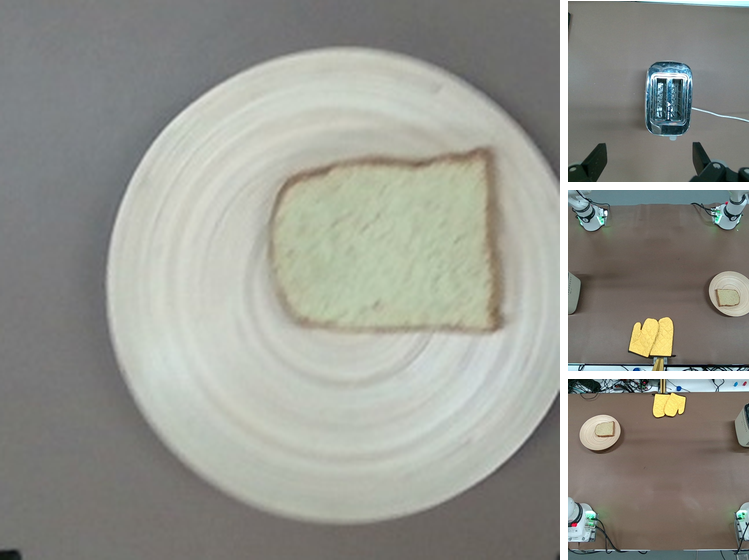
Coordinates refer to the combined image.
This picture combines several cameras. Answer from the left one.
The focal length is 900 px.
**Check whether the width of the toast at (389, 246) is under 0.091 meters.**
no

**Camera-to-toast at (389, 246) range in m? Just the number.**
0.562

